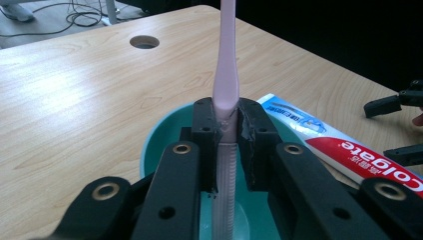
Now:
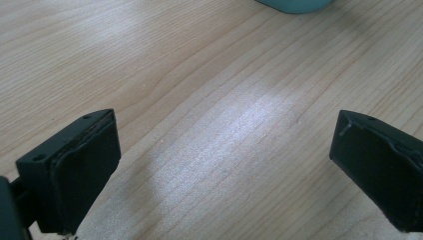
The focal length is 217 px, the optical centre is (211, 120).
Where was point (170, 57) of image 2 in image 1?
out of view
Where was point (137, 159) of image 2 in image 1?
out of view
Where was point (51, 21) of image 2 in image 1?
out of view
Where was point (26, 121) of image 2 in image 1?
out of view
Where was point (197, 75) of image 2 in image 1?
out of view
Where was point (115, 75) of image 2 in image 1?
out of view
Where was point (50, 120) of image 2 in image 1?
out of view
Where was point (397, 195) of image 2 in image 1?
on the gripper
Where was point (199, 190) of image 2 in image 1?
out of view
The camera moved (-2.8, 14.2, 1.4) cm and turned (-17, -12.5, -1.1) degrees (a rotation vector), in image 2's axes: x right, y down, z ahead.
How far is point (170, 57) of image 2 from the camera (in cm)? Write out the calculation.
Same point in image 1: out of view, so can't triangulate
Estimated depth ~ 14.3 cm
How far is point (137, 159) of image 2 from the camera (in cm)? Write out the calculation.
Same point in image 1: out of view, so can't triangulate
Estimated depth ~ 11.2 cm
